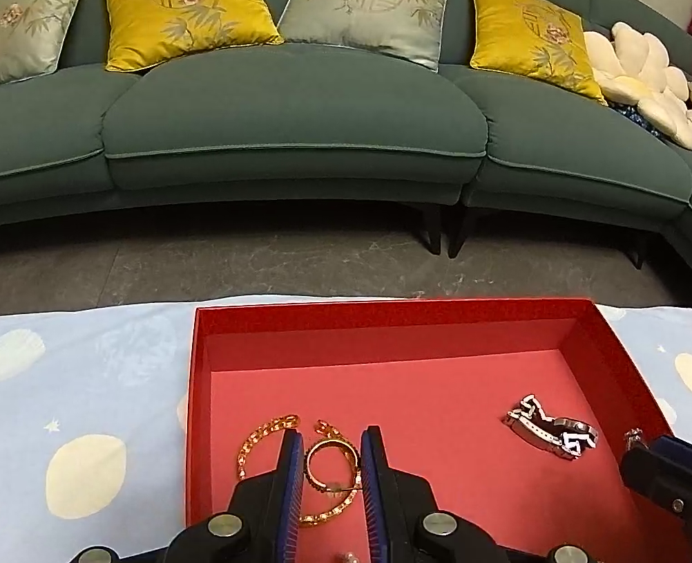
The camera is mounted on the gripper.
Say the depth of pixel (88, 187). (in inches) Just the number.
26.6
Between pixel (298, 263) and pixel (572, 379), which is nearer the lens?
pixel (572, 379)
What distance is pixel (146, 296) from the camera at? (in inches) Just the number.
31.7
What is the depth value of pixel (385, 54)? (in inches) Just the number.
38.0
